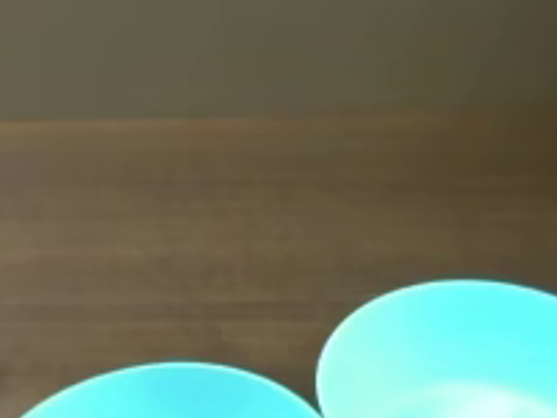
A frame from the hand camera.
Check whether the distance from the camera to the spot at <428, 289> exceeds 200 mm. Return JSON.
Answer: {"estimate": true}
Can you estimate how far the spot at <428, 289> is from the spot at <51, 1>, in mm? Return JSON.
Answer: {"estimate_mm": 354}
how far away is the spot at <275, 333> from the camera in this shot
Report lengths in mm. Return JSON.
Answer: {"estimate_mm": 422}
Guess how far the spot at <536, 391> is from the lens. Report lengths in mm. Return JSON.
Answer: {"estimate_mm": 370}
